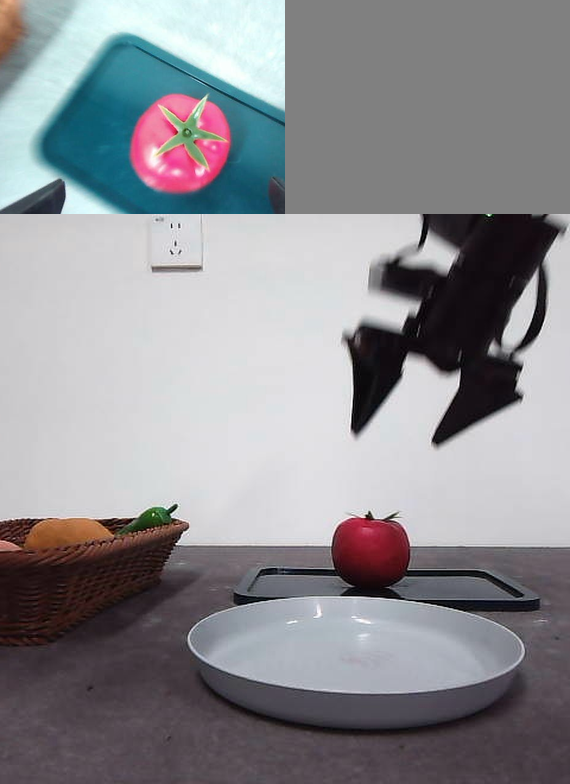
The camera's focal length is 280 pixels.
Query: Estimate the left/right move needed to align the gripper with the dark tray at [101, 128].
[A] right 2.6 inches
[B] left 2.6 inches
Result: [B] left 2.6 inches
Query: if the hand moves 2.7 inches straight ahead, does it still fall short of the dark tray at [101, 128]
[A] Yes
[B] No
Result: [A] Yes
